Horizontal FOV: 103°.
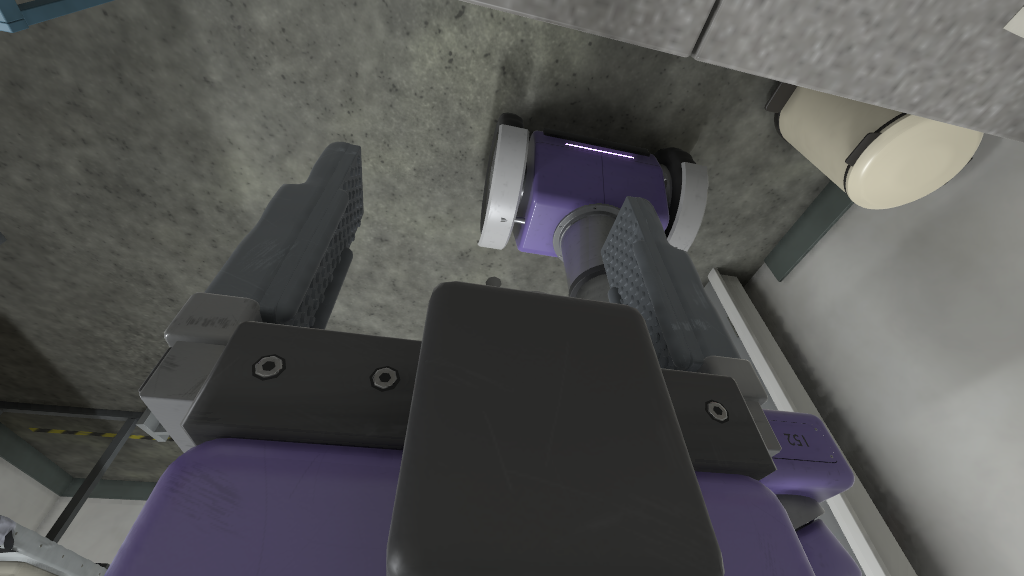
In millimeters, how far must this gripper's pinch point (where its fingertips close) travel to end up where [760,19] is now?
246

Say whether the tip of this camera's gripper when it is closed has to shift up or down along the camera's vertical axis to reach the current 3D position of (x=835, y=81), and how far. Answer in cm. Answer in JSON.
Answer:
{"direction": "up", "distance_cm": 11.6}

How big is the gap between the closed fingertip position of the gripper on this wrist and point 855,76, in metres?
0.309

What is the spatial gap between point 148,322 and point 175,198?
75.4 cm

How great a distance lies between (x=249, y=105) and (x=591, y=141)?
0.941 m

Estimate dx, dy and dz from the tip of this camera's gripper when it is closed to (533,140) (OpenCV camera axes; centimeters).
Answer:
(6.1, -34.1, 88.4)

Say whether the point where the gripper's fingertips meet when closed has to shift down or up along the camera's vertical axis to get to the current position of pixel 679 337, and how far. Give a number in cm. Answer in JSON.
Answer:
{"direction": "down", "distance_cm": 4.4}

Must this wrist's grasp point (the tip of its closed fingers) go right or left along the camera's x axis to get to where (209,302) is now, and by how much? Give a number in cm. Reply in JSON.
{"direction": "left", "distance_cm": 5.2}

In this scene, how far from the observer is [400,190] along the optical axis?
1.329 meters

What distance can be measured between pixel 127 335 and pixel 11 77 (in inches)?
44.04

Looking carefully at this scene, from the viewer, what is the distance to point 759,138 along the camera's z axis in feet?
4.040

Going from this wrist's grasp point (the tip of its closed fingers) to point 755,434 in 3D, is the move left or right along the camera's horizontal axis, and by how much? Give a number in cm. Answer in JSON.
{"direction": "right", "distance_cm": 5.2}

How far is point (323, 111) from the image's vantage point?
115.0cm

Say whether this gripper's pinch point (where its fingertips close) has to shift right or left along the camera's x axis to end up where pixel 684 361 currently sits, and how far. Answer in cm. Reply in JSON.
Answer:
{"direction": "right", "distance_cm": 4.9}

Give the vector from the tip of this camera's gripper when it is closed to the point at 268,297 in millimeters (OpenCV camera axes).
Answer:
(-44, 34, -69)

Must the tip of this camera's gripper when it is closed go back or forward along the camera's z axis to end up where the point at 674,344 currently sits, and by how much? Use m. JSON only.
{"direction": "back", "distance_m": 0.050}

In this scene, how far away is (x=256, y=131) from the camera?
3.888ft

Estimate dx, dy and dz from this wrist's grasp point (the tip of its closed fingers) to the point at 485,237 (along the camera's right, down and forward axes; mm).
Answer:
(-60, -96, 885)

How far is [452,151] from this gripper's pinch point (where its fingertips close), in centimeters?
116.3

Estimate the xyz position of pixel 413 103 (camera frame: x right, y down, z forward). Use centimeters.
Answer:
(-27.3, -51.1, 114.0)
